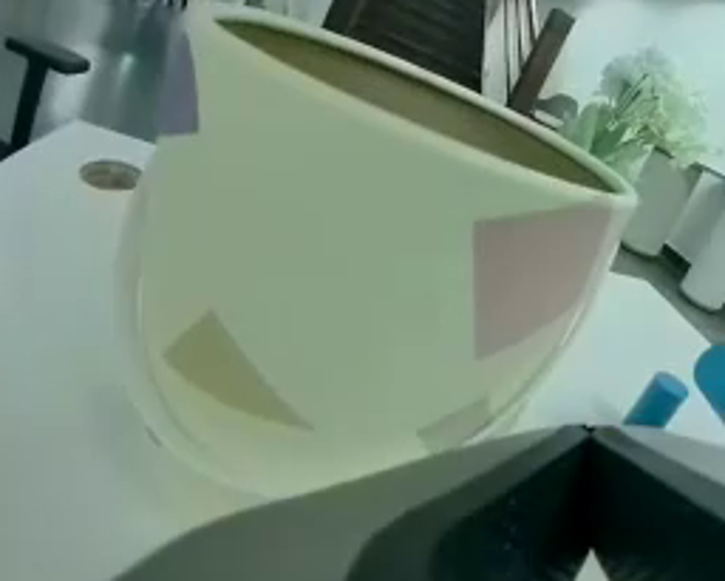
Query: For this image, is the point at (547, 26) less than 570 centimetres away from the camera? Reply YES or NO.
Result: YES.
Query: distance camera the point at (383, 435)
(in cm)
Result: Approx. 12.9 centimetres.
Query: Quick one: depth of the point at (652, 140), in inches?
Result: Approx. 12.5 inches.
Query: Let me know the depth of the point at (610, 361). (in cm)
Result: Approx. 37.2 centimetres.
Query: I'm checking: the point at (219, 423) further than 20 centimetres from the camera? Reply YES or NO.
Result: NO.
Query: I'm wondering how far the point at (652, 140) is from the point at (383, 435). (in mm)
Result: Approx. 368 millimetres.
